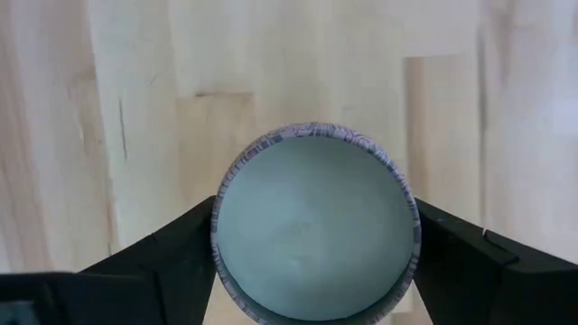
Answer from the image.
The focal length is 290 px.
Looking through the camera, the round candle @ <314, 221> is about 8.7 cm away.
When pixel <577, 213> and pixel <253, 192> are compared by camera distance, the farther is pixel <577, 213>.
The photo places pixel <136, 114> at a depth of 17.0 cm.
From the round candle @ <314, 221> to pixel <253, 192> it is 2.0 cm.
The estimated depth of pixel <558, 181> from the camera is 17.4 cm.
